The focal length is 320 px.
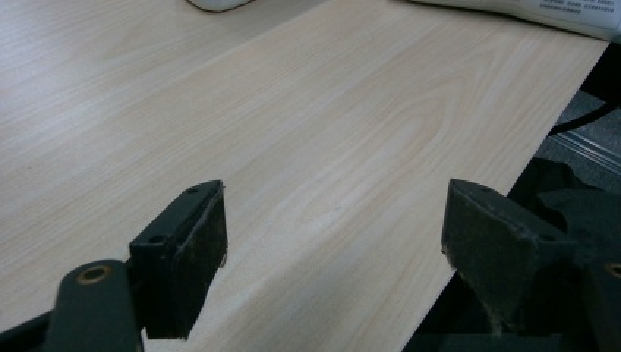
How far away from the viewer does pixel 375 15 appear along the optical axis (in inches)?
10.38

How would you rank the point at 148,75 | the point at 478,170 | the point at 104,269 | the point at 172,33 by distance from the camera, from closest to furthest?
the point at 104,269 → the point at 478,170 → the point at 148,75 → the point at 172,33

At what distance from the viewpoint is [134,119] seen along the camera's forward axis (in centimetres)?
18.2

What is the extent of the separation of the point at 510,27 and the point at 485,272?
27.0cm

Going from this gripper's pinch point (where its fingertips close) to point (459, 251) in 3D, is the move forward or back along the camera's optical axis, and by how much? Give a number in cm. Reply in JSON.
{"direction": "back", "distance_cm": 2.4}

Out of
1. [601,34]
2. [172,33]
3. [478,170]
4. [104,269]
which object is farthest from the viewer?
[601,34]

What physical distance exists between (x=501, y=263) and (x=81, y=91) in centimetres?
23.1

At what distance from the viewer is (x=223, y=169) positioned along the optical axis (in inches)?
6.56

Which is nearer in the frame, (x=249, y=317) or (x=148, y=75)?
(x=249, y=317)

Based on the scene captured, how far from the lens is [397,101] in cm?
20.5

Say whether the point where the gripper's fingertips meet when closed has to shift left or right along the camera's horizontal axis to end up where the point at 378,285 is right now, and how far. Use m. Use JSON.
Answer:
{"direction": "right", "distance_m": 0.020}

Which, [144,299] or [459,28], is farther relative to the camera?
[459,28]

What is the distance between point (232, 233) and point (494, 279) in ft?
0.352

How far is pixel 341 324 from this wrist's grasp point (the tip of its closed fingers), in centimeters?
5.4

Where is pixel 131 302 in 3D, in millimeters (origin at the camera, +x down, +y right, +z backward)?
(22, -31, -55)

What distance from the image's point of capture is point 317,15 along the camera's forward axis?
0.258m

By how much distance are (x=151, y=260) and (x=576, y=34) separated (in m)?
0.353

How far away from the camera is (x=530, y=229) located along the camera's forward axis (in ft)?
0.220

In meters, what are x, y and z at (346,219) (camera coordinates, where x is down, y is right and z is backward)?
(0.021, 0.017, -0.155)

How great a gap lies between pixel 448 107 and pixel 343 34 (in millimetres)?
100

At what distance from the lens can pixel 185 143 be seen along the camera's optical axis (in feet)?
0.573

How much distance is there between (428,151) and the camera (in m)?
0.183

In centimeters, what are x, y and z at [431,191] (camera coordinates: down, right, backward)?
(0.8, 6.4, -16.7)

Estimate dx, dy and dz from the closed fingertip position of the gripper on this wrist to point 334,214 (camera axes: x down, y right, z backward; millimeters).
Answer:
(11, 2, -42)

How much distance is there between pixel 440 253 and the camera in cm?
14.8

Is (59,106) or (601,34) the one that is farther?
(601,34)
